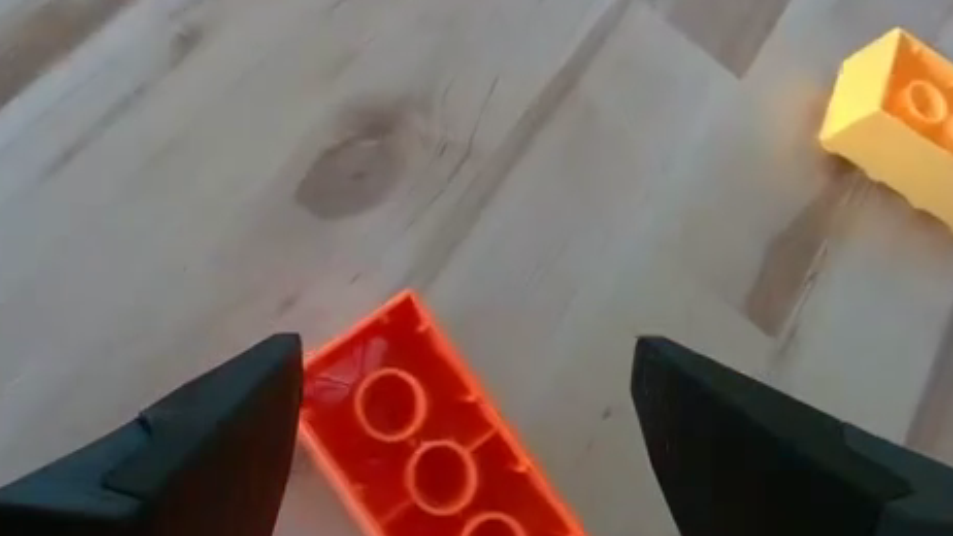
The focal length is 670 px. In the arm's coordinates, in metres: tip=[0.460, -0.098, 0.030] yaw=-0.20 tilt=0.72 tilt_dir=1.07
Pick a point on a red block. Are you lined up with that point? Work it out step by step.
Red block: at (448, 481)
Where the gripper would land, going straight down: (449, 384)
Gap right in the picture ≈ 0.000 m
Gap up in the picture ≈ -0.017 m
Picture right, in the arm's axes = (cos(yaw), sin(yaw)) = (cos(-0.20), sin(-0.20)) = (0.980, -0.199)
Picture up, in the arm's axes = (-sin(yaw), cos(yaw)) = (0.199, 0.980)
Move = gap right · picture right + gap up · picture up = 0.000 · (0.980, -0.199) + (-0.017) · (0.199, 0.980) = (-0.003, -0.017) m
Goal = tip + move = (0.460, -0.098) + (-0.003, -0.017) = (0.457, -0.115) m
Length of the move = √((-0.003)² + (-0.017)²) = 0.017 m
Lined up (within 0.02 m)? 0.017 < 0.02, so yes
